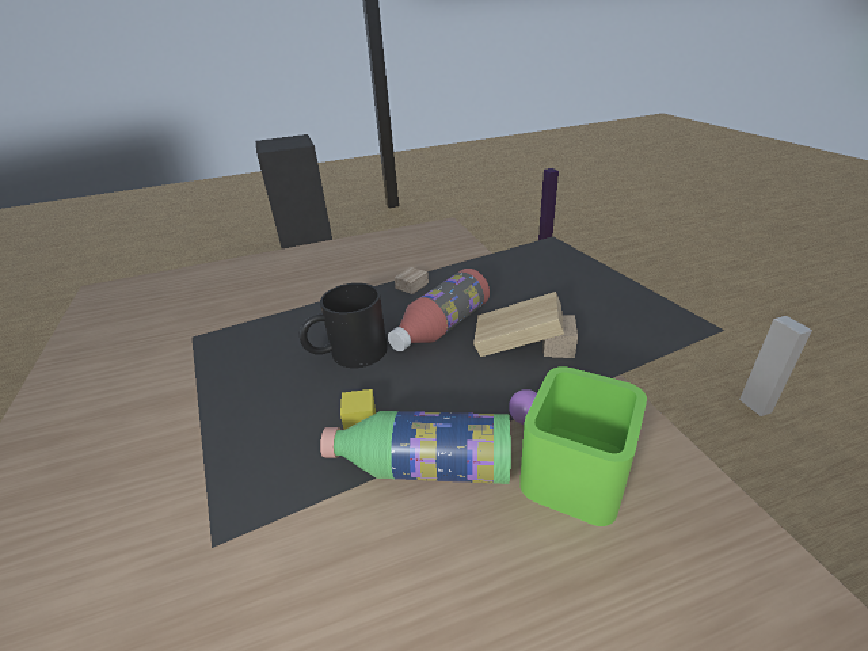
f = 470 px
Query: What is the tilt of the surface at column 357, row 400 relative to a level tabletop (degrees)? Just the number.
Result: 0
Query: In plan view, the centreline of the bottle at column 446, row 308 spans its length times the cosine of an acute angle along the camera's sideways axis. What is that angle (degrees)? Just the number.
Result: 50
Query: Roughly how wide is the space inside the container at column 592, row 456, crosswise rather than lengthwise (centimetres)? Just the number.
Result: 7.5
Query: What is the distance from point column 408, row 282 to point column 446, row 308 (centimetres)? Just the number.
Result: 14.8
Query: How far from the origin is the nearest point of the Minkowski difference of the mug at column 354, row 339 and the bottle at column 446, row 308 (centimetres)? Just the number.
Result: 0.8
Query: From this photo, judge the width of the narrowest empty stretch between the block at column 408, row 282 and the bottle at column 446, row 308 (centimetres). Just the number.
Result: 6.9
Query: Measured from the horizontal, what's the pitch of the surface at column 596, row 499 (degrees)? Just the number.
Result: 90
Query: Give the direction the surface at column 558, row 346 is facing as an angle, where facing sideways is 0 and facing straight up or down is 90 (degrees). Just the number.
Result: 0
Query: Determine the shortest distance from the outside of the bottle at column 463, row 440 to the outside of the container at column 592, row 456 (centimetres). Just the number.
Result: 1.1
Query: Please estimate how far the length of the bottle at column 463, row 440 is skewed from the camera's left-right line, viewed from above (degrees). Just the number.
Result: 5
